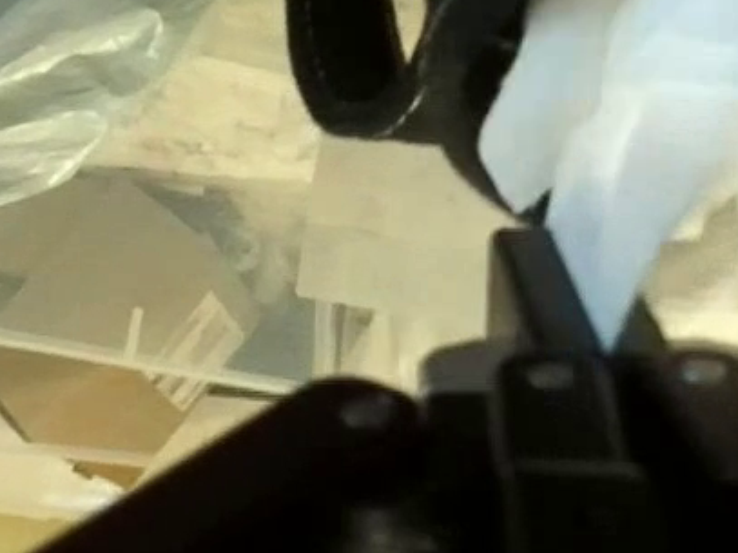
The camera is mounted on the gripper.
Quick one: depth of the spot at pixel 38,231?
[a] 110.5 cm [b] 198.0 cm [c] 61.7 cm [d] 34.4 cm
a
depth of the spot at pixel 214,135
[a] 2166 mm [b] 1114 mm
b
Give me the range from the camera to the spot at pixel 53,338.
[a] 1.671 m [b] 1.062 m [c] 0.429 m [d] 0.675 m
b
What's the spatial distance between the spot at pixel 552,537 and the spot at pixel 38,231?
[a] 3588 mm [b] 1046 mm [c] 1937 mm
b
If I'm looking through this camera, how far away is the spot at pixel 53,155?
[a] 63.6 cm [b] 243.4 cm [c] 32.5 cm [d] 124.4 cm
c
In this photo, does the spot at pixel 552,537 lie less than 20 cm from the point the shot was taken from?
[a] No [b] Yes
b
